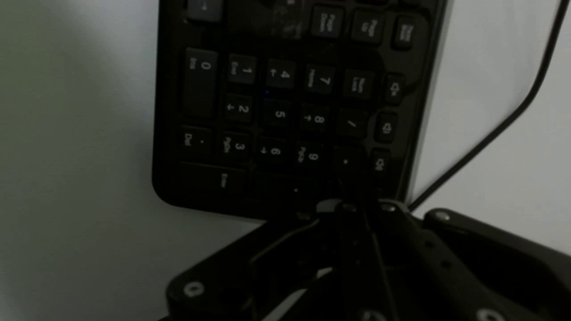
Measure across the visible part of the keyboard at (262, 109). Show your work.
True span ≈ 13.6 cm
Endpoints: (155, 109), (424, 109)
Span in pixels = 424 − 155 = 269 px
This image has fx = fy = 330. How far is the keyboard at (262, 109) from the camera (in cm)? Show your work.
Depth = focal length × true span / span in pixels = 330 × 13.6 / 269 = 16.7 cm
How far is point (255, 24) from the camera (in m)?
0.155
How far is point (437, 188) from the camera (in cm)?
19.5
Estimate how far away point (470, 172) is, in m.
0.195
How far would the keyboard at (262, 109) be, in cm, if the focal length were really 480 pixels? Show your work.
Depth = focal length × true span / span in pixels = 480 × 13.6 / 269 = 24.3 cm
